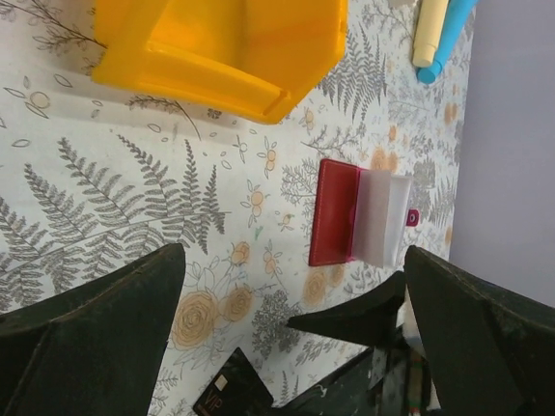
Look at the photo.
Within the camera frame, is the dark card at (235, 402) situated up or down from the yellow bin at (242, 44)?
down
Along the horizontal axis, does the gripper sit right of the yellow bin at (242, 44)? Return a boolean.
true
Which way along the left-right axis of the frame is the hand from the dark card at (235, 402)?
right
